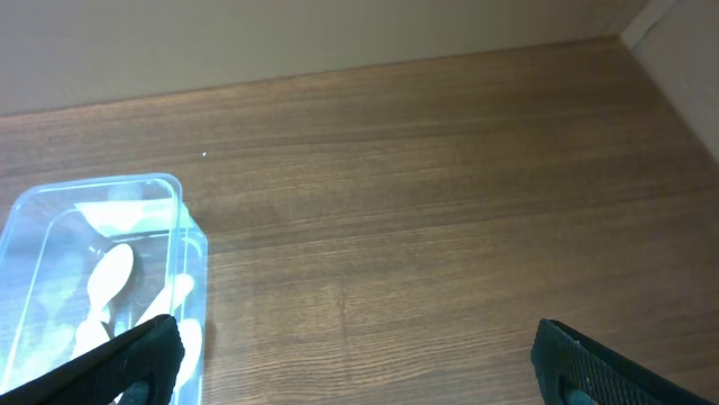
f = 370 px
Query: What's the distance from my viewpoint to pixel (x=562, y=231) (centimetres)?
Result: 39.8
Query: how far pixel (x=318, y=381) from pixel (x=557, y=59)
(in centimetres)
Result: 52.9
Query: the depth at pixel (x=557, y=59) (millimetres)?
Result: 523
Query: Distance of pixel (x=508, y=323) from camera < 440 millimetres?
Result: yep
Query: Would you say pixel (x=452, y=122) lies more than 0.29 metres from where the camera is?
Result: yep
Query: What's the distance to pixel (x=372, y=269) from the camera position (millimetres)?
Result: 372
